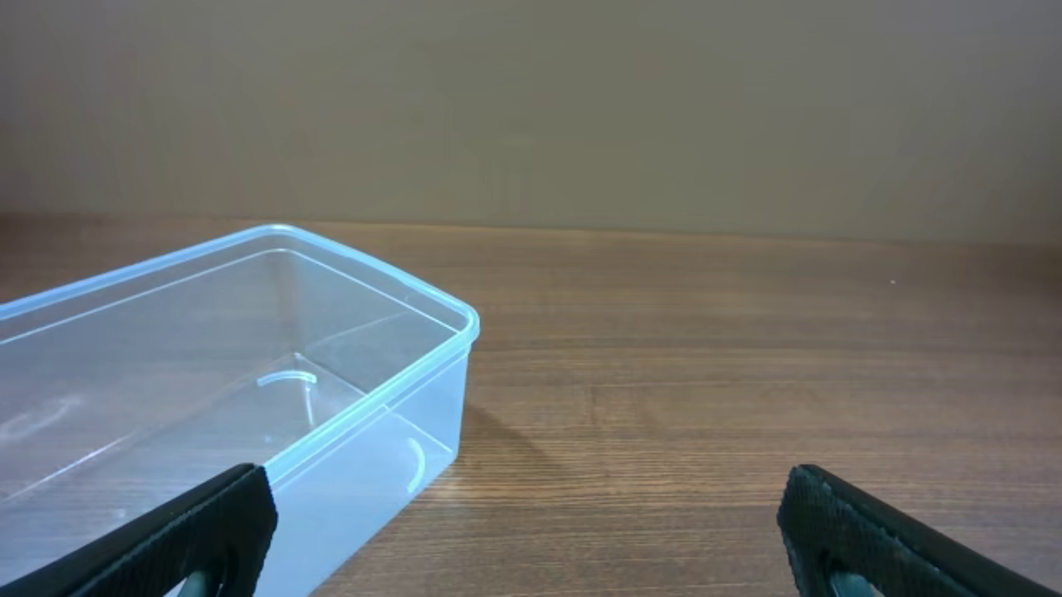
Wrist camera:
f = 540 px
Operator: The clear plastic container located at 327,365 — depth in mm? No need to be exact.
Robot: 374
